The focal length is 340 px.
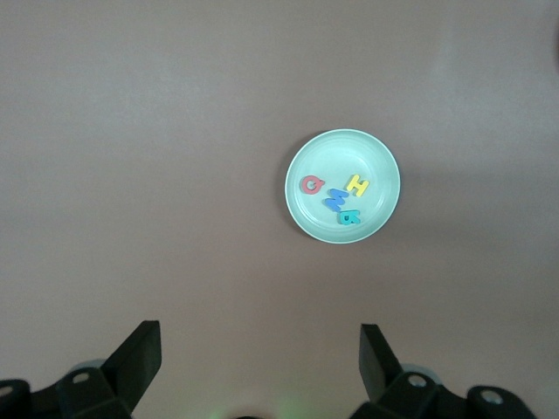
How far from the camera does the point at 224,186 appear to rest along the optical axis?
1.959 ft

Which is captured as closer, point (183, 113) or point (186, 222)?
point (183, 113)

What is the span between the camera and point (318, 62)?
21.93 inches

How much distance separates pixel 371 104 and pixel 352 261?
285mm

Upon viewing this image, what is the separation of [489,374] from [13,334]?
3.158 feet

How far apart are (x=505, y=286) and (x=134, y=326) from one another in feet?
2.405

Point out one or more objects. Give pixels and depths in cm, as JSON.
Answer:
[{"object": "mint green plate", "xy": [302, 169], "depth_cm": 59.1}]

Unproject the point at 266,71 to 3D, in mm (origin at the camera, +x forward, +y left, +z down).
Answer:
(557, 25, -235)

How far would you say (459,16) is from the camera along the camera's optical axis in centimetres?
55.1

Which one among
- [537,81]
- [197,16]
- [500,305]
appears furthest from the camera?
[500,305]

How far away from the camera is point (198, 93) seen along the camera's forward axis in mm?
560

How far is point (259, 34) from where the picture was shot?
0.543m

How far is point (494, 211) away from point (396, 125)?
0.254m

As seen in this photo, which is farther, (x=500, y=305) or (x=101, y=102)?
(x=500, y=305)

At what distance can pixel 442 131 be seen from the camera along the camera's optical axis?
1.942ft

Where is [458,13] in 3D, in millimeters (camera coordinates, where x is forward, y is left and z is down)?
(550, -288, -328)

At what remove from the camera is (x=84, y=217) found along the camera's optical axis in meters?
0.598

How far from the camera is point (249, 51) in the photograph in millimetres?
549
